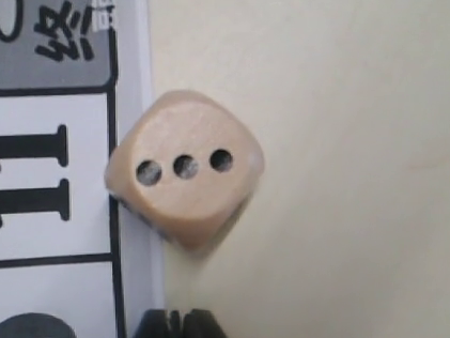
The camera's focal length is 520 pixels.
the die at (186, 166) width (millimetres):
28
